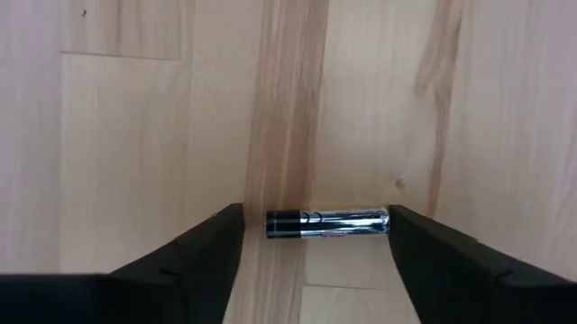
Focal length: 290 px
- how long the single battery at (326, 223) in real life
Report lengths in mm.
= 42
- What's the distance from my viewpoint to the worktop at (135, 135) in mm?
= 98
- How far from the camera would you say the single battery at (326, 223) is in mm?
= 99
